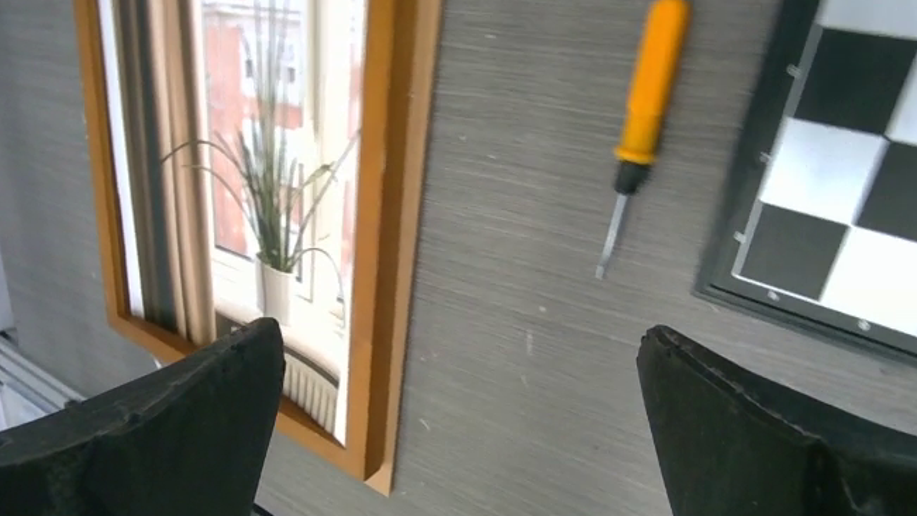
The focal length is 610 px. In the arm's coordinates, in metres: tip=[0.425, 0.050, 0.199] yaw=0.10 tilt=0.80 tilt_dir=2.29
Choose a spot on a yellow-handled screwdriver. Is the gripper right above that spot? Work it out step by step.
Yellow-handled screwdriver: pixel (659, 50)
Where the gripper would land: (654, 221)
Error right in the picture ≈ 0.001 m
Error up in the picture ≈ 0.080 m
Picture right, in the arm's axes = (cos(yaw), sin(yaw)) = (cos(0.10), sin(0.10)) = (0.995, 0.100)
Picture up, in the arm's axes = (-sin(yaw), cos(yaw)) = (-0.100, 0.995)
Move = error right × picture right + error up × picture up = 0.001 × (0.995, 0.100) + 0.080 × (-0.100, 0.995) = (-0.007, 0.080) m
Target = tip + move = (0.425, 0.050) + (-0.007, 0.080) = (0.418, 0.130) m
Distance to move = √((-0.007)² + 0.080²) = 0.080 m
Lined up (within 0.02 m)? 0.080 ≥ 0.02, so no
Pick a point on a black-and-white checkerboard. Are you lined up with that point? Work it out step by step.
Black-and-white checkerboard: pixel (903, 230)
Where the gripper would land: (654, 221)
Error right in the picture ≈ 0.101 m
Error up in the picture ≈ 0.010 m
Picture right, in the arm's axes = (cos(yaw), sin(yaw)) = (cos(0.10), sin(0.10)) = (0.995, 0.100)
Picture up, in the arm's axes = (-sin(yaw), cos(yaw)) = (-0.100, 0.995)
Move = error right × picture right + error up × picture up = 0.101 × (0.995, 0.100) + 0.010 × (-0.100, 0.995) = (0.099, 0.020) m
Target = tip + move = (0.425, 0.050) + (0.099, 0.020) = (0.524, 0.070) m
Distance to move = √(0.099² + 0.020²) = 0.101 m
Lined up (within 0.02 m)? 0.101 ≥ 0.02, so no
